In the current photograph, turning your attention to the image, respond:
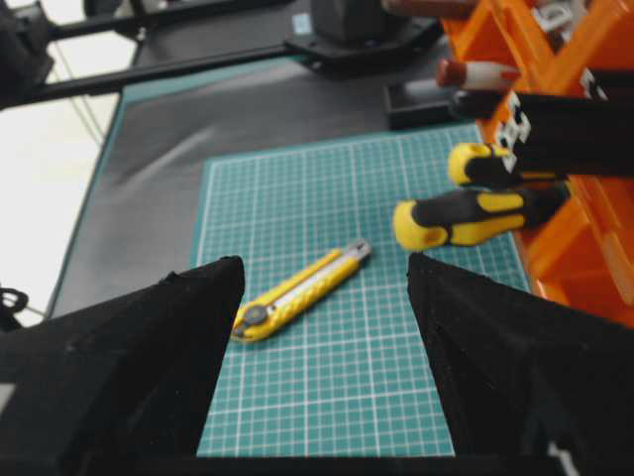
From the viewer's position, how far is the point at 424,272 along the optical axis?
13.4cm

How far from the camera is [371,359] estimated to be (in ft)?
1.54

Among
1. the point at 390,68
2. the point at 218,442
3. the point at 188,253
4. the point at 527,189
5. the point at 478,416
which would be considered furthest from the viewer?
the point at 390,68

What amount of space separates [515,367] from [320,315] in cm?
41.9

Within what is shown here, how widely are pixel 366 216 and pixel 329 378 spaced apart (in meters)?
0.16

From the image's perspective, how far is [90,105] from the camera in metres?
0.75

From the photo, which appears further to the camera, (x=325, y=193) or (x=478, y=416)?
(x=325, y=193)

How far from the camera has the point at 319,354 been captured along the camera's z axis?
0.48 metres

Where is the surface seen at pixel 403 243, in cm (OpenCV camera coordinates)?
(4.5, -0.2, 31.8)

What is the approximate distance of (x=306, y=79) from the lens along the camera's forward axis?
0.72m

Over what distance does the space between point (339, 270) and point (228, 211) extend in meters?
0.14

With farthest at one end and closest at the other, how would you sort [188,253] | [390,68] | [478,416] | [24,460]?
1. [390,68]
2. [188,253]
3. [478,416]
4. [24,460]

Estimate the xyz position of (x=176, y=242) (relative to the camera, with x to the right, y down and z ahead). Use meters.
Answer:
(-0.123, -0.005, 0.582)

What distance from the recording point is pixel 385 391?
17.75 inches

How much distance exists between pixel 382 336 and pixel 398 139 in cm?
23.0

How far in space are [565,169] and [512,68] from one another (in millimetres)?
212

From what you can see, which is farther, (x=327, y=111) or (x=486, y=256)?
(x=327, y=111)

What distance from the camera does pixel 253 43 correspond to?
78.0 centimetres

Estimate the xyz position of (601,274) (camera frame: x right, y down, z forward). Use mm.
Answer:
(134, 12, 298)

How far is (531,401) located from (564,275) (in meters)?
0.23

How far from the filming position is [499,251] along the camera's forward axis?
0.52 meters

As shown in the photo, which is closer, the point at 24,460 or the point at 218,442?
the point at 24,460

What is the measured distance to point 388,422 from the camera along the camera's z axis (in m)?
0.43
